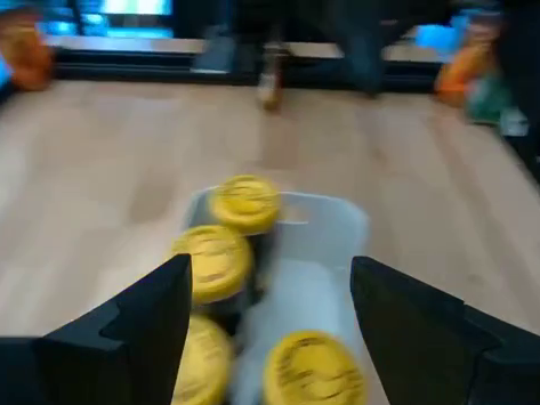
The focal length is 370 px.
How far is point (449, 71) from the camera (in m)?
0.535
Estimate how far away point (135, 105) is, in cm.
54.9
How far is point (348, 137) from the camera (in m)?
0.498
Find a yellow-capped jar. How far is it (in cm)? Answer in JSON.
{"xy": [313, 377], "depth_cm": 17.0}
